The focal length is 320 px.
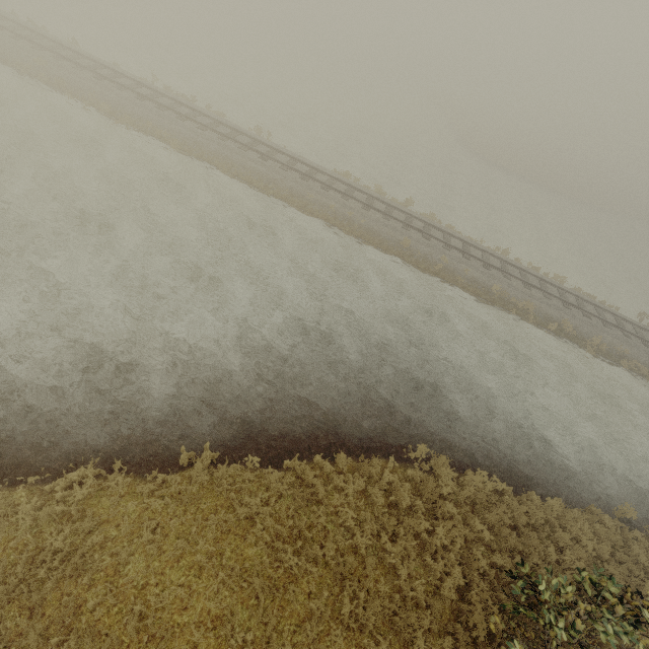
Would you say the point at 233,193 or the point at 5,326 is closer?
the point at 5,326

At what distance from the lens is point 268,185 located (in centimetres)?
1928

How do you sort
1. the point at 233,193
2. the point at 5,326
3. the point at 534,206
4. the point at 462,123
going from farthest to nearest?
the point at 462,123
the point at 534,206
the point at 233,193
the point at 5,326

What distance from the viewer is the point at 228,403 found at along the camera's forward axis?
10133mm

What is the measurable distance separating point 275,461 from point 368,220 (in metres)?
15.3

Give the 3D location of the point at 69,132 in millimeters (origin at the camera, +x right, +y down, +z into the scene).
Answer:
(-13570, -10224, 17266)

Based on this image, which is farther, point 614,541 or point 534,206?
point 534,206

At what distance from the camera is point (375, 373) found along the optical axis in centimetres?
1288

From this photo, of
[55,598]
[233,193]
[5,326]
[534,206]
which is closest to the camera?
[55,598]

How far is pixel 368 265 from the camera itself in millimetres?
17906

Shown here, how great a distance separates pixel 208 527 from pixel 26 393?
5.96 metres

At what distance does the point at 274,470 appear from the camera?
870 centimetres

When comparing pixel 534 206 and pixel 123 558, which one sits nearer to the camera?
pixel 123 558

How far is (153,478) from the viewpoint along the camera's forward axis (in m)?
8.15

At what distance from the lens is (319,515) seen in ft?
28.9

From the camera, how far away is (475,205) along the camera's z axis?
30.4 meters

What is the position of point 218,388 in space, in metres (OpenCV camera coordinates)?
(-3.38, 2.05, 10.34)
